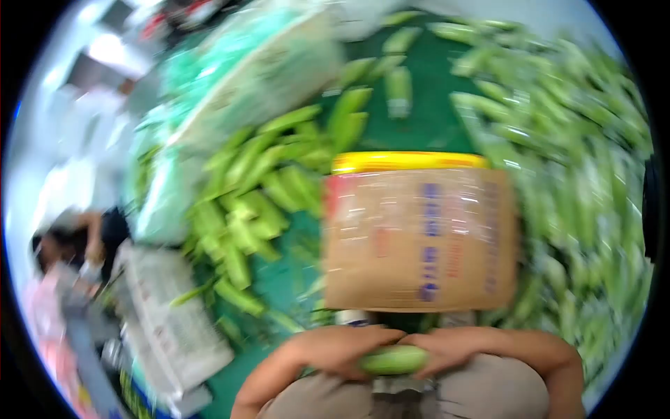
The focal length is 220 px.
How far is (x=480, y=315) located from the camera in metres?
0.439

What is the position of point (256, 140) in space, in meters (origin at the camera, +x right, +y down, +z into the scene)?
(-0.261, -0.236, 0.678)

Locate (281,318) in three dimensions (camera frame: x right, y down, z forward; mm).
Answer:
(-182, 387, 677)

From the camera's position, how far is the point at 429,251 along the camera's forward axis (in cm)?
38.7

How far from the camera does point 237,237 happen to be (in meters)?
0.705

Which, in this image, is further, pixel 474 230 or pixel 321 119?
pixel 321 119

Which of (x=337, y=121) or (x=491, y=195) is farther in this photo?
(x=337, y=121)

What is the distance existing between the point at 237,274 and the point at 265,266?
12.0cm

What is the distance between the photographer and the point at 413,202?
41.1cm

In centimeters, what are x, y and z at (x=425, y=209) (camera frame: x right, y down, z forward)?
(18.6, -0.1, 39.9)

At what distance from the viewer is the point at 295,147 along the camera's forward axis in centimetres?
68.5

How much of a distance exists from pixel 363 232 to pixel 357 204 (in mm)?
59

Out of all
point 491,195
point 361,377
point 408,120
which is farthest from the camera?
point 408,120

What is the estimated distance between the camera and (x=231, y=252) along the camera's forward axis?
71.2 centimetres

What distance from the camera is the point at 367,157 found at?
59.0 centimetres

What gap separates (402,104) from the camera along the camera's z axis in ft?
2.135

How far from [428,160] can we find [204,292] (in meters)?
0.985

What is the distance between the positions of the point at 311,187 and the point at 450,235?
0.448m

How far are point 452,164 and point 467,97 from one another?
27.1 centimetres

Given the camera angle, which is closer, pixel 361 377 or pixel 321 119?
pixel 361 377

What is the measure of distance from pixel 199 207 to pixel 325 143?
532mm

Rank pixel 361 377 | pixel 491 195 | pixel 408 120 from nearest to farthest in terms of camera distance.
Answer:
pixel 361 377, pixel 491 195, pixel 408 120

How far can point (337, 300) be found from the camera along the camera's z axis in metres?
0.463
